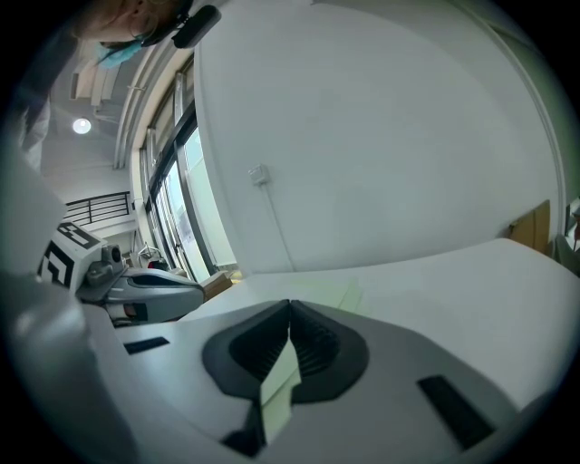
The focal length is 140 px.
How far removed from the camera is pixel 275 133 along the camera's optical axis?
54.9cm

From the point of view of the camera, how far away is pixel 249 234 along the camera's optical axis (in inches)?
29.26

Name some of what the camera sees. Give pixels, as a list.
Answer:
- green sheet (331, 293)

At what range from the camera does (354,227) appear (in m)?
0.505

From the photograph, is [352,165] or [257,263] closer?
[352,165]

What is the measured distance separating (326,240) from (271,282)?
30.8cm

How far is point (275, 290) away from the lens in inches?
19.86

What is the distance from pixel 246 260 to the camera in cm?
78.8

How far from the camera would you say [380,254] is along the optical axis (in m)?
0.479

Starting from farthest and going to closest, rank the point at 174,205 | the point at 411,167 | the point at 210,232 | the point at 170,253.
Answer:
1. the point at 170,253
2. the point at 174,205
3. the point at 210,232
4. the point at 411,167

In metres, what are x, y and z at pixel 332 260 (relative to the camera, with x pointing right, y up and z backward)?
(0.176, -0.120, -0.577)

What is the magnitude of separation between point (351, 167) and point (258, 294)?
0.613 m

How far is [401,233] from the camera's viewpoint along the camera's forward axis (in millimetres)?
429

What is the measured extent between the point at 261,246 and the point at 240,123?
2.282 ft

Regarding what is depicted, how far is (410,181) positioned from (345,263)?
40.8cm

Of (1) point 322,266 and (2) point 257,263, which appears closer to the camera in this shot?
(1) point 322,266

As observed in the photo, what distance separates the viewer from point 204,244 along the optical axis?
1509mm

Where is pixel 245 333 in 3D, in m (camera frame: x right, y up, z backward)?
(-0.025, -0.055, -0.062)
